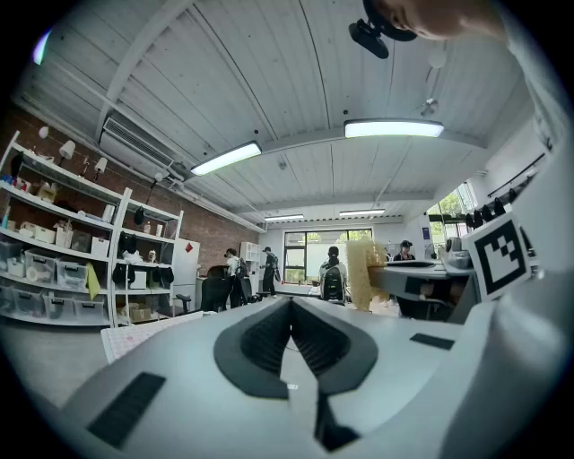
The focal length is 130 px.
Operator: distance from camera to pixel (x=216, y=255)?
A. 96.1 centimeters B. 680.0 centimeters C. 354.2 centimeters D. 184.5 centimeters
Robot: C
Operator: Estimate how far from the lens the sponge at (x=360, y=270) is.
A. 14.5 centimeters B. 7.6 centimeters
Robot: A
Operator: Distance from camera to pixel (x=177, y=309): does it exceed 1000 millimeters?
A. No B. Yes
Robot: B
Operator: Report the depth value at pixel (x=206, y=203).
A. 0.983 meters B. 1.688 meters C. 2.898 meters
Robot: C
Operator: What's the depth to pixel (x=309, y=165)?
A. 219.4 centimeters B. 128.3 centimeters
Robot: A
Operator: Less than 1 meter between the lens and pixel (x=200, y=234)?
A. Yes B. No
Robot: B
